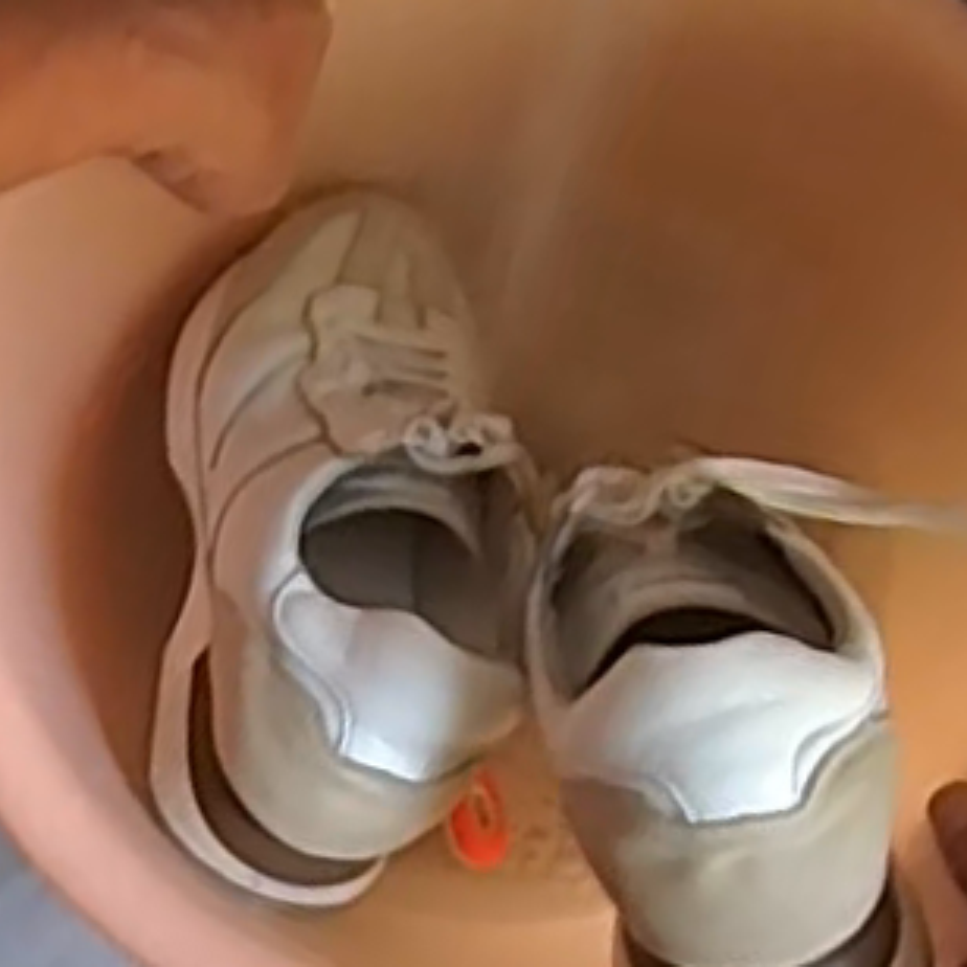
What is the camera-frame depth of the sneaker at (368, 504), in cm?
59.7
